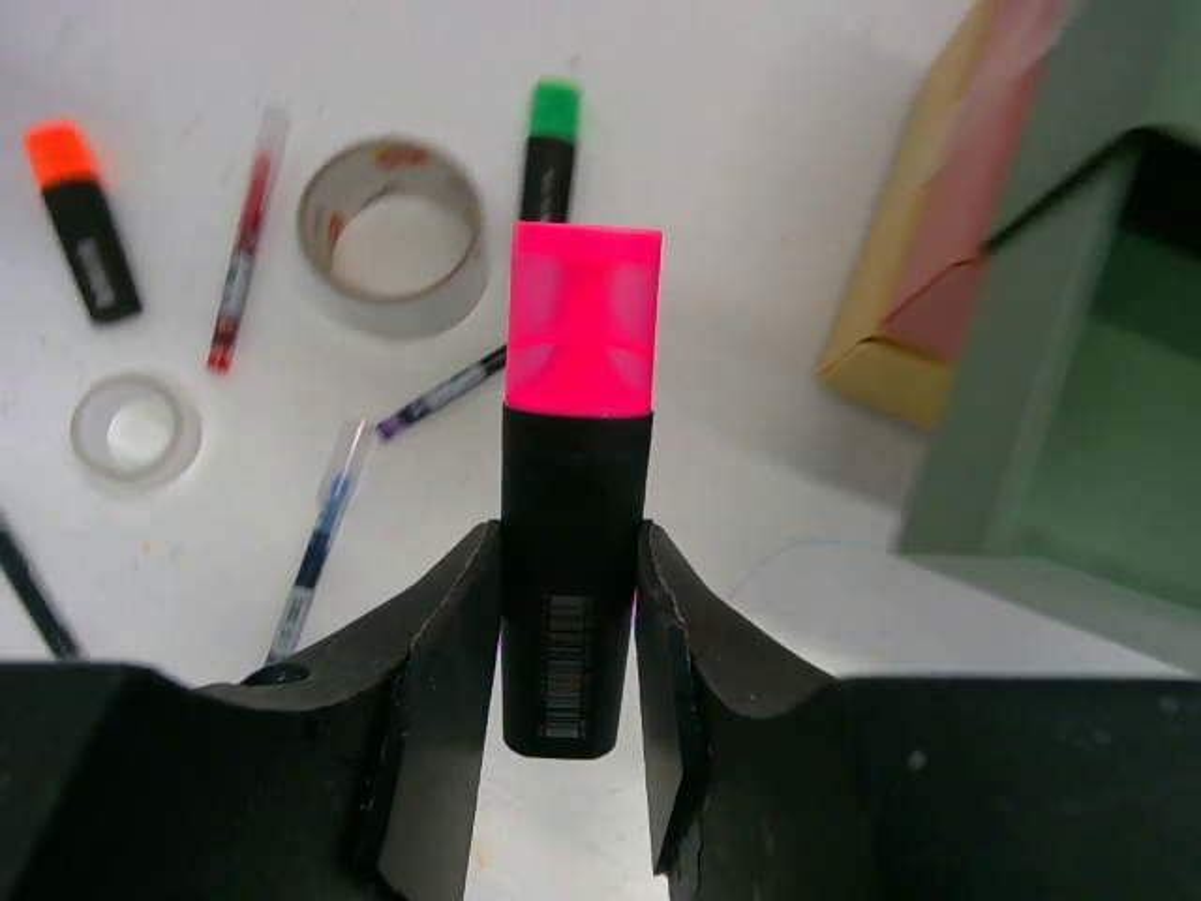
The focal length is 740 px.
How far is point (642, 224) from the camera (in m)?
0.393
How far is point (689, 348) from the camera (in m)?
0.383
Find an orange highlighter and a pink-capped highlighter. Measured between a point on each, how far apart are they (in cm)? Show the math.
Orange highlighter: at (64, 169), depth ≈ 35.8 cm
Pink-capped highlighter: at (586, 280), depth ≈ 12.5 cm
Offset in the image plane ≈ 28.5 cm
Depth offset = 35.8 - 12.5 = 23.3 cm
Distance = √(offset in the image plane² + depth offset²) = √(28.5² + 23.3²) = 36.8 cm
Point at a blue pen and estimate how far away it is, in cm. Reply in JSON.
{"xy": [348, 460], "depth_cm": 35.9}
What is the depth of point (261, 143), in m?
0.385
